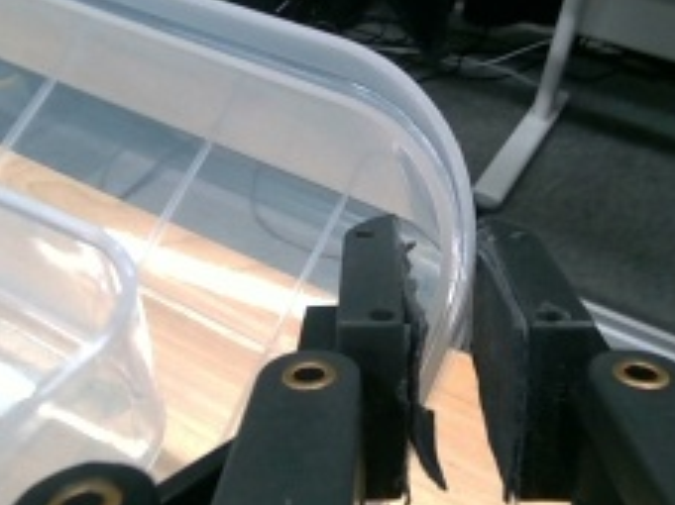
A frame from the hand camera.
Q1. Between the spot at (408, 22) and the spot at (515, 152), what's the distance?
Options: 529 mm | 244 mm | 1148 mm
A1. 529 mm

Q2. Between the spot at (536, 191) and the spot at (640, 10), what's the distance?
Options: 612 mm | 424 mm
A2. 424 mm

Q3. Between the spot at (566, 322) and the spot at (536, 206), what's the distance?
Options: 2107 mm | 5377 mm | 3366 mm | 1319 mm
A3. 1319 mm

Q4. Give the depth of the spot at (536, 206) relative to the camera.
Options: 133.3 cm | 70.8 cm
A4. 133.3 cm

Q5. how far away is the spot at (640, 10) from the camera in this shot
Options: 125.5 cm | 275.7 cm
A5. 125.5 cm

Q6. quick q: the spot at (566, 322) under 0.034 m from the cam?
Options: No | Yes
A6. No

